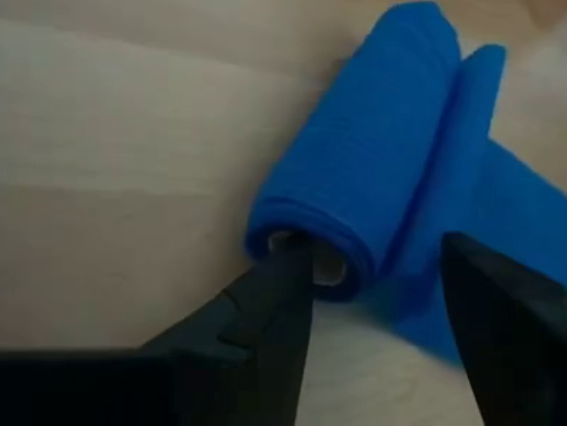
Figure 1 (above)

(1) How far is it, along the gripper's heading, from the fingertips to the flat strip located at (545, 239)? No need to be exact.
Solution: 3 inches
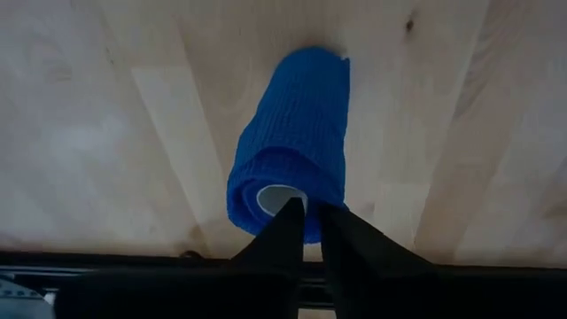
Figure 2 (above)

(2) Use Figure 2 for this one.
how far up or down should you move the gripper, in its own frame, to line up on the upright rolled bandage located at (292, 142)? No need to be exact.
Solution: 1 inch up
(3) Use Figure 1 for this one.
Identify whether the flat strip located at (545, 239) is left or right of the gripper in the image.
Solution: right
